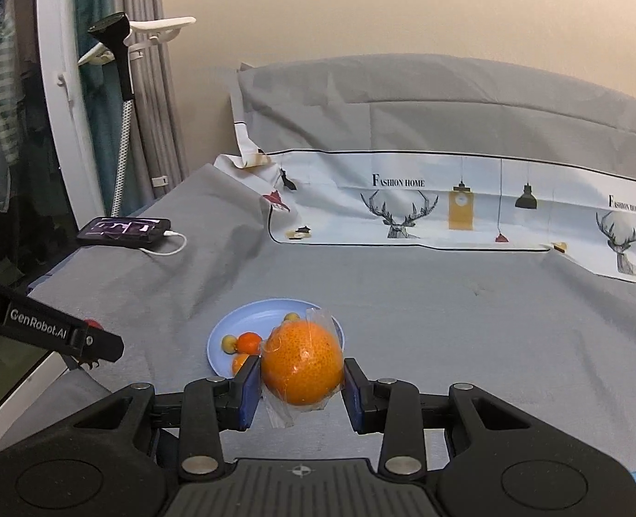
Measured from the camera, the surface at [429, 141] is 75.0 cm away.
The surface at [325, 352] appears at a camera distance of 12.3 cm.
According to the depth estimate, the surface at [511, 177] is 70.6 cm from the camera.
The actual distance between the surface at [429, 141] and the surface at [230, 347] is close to 62.4 cm.
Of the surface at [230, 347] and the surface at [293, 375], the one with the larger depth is the surface at [230, 347].
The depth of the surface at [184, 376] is 43.2 cm.
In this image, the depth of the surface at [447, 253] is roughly 71.3 cm.
